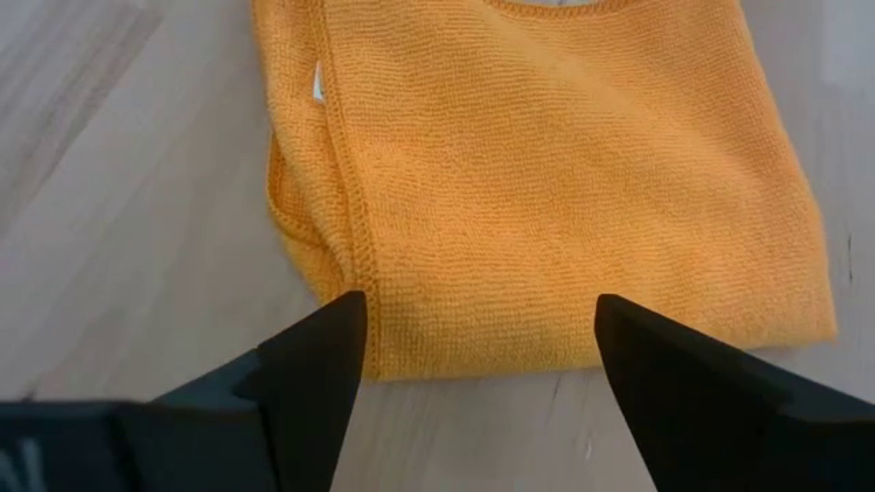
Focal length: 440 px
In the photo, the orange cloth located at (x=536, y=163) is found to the right of the gripper.
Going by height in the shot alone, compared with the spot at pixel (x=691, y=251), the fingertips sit lower.
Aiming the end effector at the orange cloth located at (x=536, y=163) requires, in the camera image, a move up.
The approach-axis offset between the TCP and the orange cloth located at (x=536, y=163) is 0.06 metres.
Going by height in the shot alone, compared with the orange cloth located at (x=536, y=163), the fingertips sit lower.
